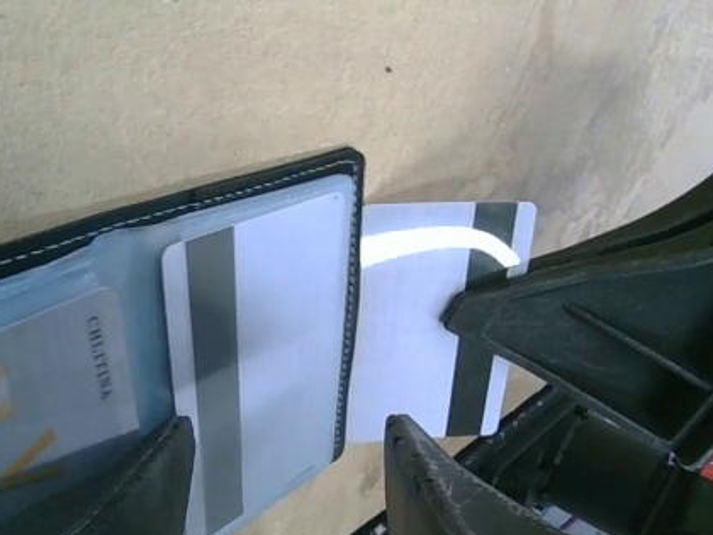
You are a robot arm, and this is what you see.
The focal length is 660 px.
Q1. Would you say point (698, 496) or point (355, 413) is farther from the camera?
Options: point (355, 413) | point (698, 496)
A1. point (698, 496)

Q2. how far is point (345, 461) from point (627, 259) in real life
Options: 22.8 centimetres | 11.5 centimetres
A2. 11.5 centimetres

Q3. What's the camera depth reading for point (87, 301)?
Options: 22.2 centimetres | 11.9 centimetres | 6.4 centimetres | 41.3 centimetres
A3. 11.9 centimetres

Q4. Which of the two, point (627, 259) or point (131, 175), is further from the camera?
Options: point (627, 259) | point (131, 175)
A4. point (627, 259)

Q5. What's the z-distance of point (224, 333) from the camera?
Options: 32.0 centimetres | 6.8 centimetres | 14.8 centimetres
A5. 14.8 centimetres

